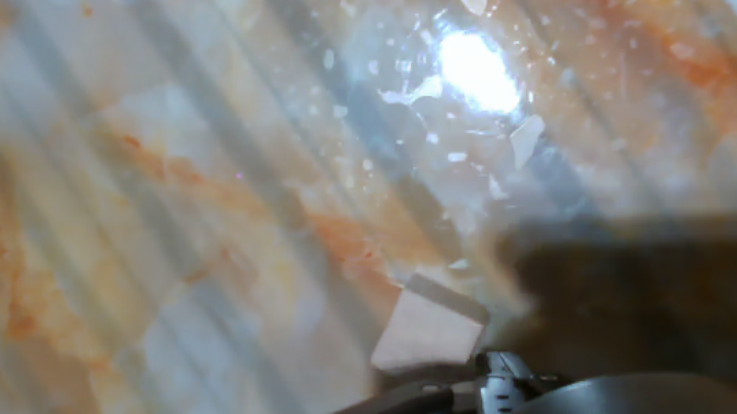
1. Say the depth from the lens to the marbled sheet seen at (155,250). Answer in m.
about 0.248 metres
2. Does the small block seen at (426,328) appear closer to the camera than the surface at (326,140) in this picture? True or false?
true
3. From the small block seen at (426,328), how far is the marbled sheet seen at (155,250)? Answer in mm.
about 116 millimetres
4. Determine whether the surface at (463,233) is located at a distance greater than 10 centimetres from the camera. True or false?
true
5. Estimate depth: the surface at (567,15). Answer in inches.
about 8.3 inches
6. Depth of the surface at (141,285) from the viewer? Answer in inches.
about 9.9 inches
